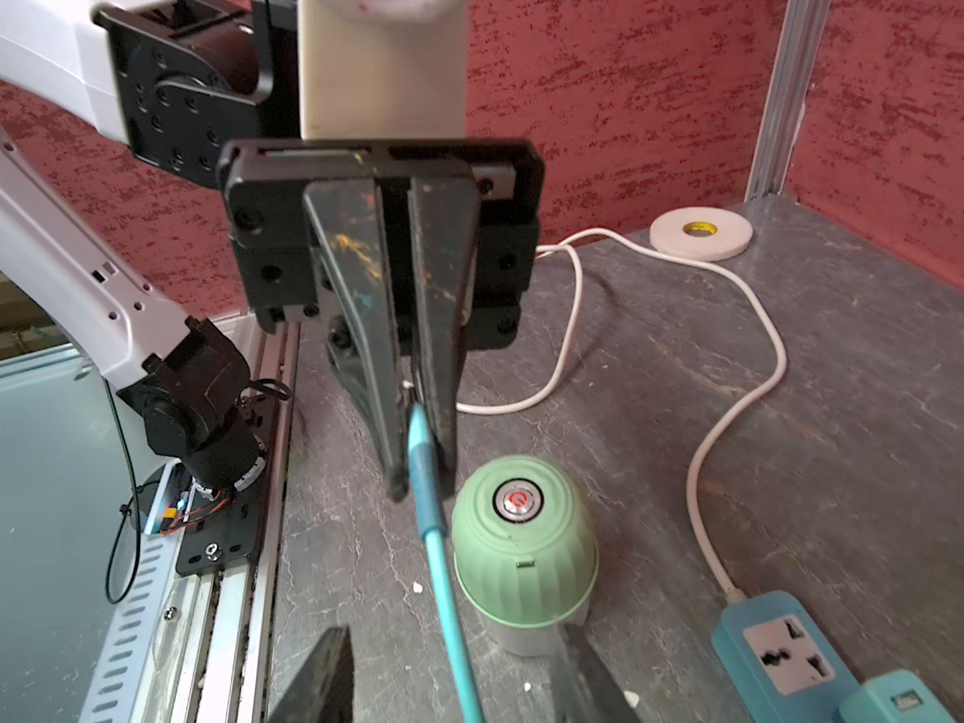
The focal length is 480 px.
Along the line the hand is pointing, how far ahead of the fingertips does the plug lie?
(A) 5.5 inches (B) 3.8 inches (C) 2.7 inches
(C)
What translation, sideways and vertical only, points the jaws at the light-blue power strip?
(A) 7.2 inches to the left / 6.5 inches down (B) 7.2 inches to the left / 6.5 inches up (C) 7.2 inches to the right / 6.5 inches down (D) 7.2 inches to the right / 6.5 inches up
(C)
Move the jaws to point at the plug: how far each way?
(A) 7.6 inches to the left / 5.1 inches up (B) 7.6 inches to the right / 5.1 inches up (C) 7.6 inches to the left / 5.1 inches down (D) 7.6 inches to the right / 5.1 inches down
(D)
